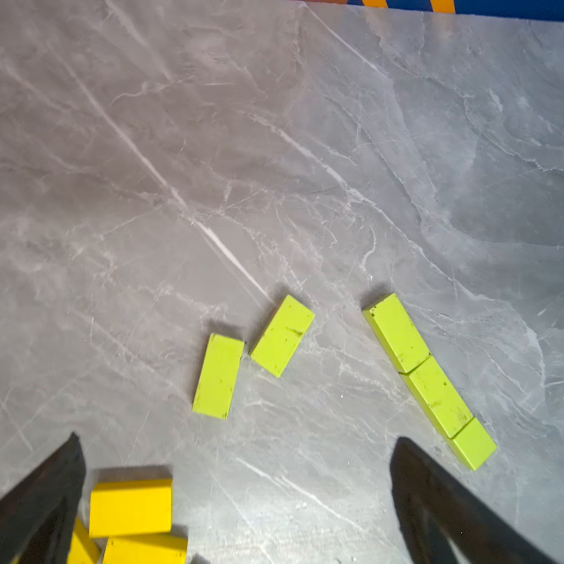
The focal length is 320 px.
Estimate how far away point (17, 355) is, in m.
0.26
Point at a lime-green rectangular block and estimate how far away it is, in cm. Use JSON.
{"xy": [399, 337], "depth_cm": 27.6}
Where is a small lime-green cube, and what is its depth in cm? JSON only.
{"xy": [471, 443], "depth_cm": 26.8}
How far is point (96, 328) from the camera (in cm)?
26.8
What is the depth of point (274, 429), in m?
0.27
